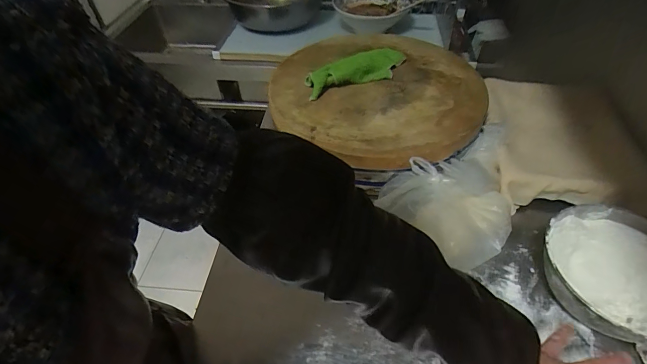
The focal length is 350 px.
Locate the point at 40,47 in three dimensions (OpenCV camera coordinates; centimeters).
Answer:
(-13.1, -6.2, 16.0)

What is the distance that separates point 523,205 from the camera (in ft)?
2.08

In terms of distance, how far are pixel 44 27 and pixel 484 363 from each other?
0.37m

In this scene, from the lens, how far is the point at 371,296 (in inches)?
11.81

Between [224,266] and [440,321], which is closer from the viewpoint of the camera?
[440,321]

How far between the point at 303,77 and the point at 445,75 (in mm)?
297

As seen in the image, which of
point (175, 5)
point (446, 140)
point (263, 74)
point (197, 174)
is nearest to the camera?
point (197, 174)

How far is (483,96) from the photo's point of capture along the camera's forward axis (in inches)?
26.42

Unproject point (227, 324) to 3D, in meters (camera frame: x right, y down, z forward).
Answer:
(-0.153, 0.227, 0.554)

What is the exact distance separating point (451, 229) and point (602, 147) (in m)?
0.35

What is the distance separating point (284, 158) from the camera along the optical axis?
0.852 feet

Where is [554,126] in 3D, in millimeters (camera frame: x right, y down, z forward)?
(470, -113, 704)

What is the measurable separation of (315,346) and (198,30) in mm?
1303

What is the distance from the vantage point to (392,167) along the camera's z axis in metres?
0.61

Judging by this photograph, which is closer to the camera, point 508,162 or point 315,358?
point 315,358

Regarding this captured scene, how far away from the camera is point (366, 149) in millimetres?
614

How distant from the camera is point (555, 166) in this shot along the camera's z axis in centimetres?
67.2

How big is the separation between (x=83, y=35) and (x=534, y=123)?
0.79 meters

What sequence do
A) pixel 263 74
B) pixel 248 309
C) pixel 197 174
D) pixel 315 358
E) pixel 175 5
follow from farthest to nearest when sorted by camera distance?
1. pixel 175 5
2. pixel 263 74
3. pixel 248 309
4. pixel 315 358
5. pixel 197 174

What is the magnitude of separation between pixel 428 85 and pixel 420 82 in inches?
0.68

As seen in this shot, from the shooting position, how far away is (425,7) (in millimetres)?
1038

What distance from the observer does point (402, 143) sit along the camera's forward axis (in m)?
0.62

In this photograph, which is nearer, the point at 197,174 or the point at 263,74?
the point at 197,174
